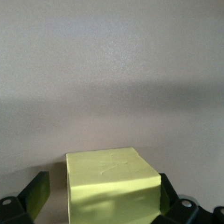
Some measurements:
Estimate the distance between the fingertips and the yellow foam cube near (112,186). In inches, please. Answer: 2.0
